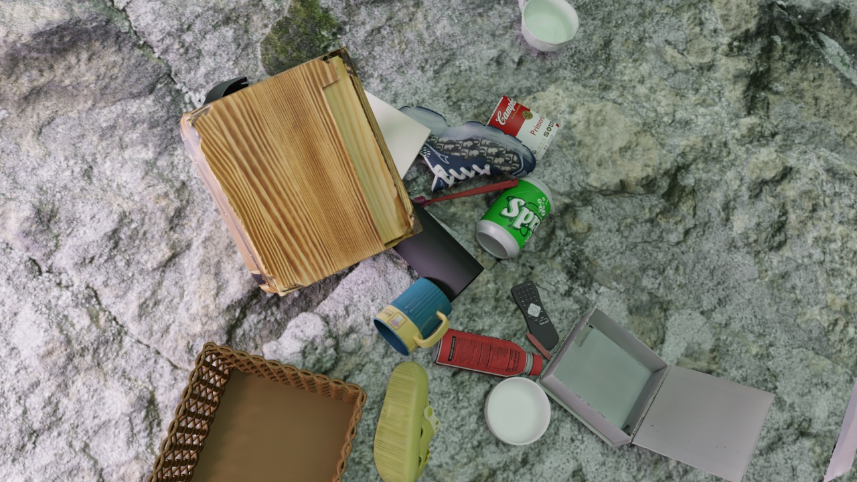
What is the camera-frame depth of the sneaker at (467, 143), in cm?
108.8
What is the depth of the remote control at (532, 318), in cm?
107.0
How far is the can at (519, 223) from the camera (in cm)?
108.2
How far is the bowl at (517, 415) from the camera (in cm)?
99.1
